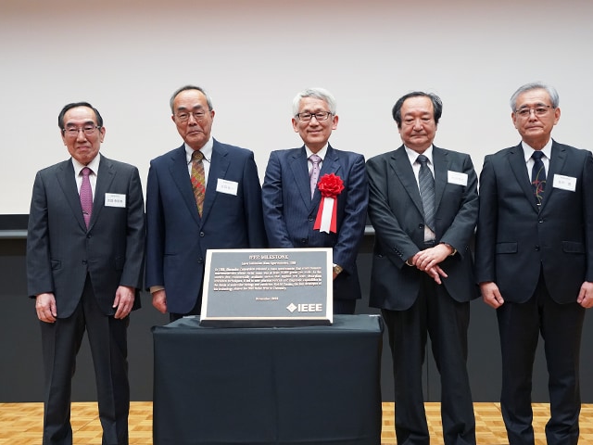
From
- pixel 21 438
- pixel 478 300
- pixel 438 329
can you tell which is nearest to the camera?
pixel 438 329

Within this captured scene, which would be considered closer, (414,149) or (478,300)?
(414,149)

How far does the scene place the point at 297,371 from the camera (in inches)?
81.1

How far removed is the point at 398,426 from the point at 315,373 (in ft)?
3.46

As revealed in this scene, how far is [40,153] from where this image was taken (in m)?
4.56

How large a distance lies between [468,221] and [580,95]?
204 cm

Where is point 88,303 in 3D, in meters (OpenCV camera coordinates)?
(-0.98, 0.38, 2.96)

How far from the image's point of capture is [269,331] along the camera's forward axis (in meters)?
2.05

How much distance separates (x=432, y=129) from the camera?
2939mm

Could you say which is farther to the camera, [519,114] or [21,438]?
[21,438]

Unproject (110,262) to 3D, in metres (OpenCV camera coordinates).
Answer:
(-0.88, 0.19, 2.97)

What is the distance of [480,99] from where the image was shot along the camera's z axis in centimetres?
433

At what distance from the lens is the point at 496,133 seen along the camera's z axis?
4324 mm

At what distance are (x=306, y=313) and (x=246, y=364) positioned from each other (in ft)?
0.85

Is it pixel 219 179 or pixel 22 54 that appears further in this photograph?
pixel 22 54

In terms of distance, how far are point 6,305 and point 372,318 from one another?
3.23 metres

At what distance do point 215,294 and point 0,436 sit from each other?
7.46ft

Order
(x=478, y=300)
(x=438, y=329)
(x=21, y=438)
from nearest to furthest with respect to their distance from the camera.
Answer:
(x=438, y=329) < (x=21, y=438) < (x=478, y=300)

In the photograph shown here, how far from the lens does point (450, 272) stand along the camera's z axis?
111 inches

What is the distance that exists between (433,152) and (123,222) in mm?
1533

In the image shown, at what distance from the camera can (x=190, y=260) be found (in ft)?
9.58

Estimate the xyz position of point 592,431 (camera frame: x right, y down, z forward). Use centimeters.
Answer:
(168, 119, 350)

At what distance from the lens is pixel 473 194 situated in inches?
116
